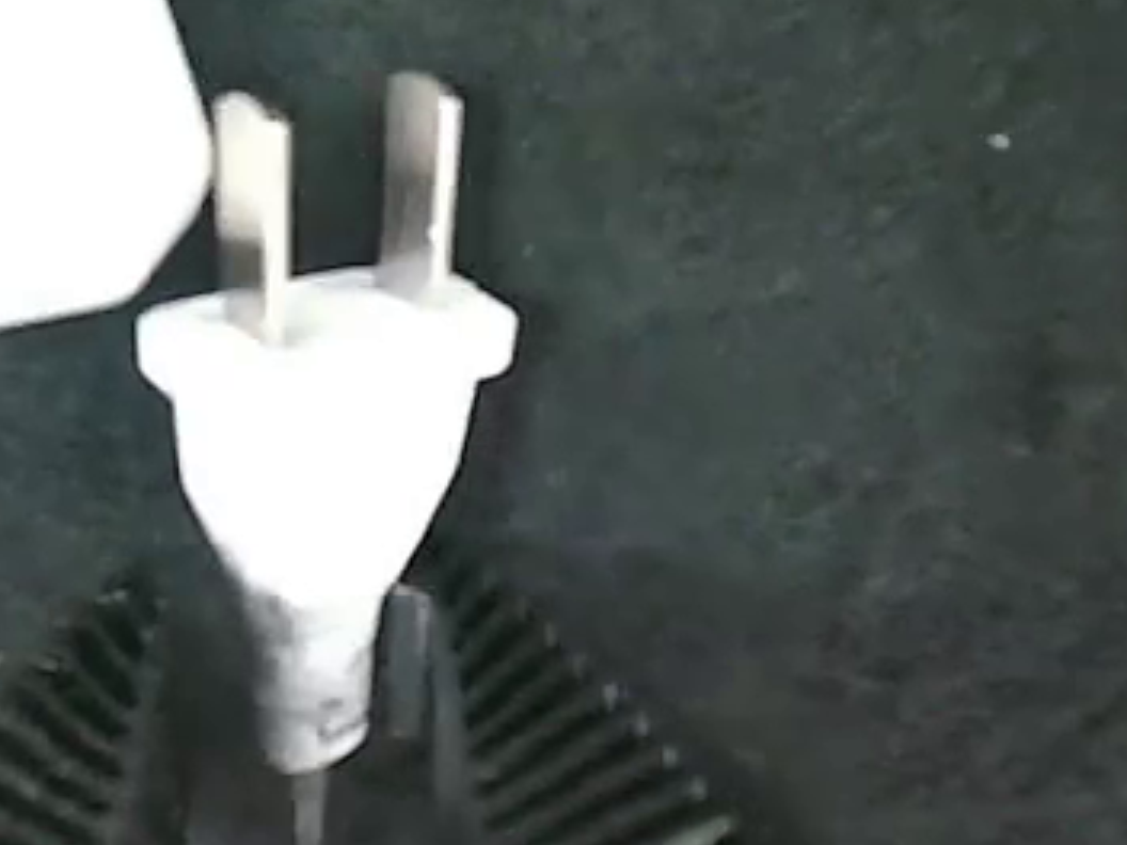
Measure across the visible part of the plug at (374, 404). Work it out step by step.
True size ≈ 2.4 cm
Endpoints: (178, 457), (506, 370)
Size in pixels = √((506 − 178)² + (457 − 370)²) = 339 px
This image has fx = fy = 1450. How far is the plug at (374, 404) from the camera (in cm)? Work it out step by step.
Distance = focal length × true size ÷ size in pixels = 1450 × 2.4 ÷ 339 = 10.3 cm
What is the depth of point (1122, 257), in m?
0.10
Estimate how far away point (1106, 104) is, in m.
0.10
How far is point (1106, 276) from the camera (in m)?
0.10
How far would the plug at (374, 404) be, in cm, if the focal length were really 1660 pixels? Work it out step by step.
Distance = focal length × true size ÷ size in pixels = 1660 × 2.4 ÷ 339 = 11.8 cm
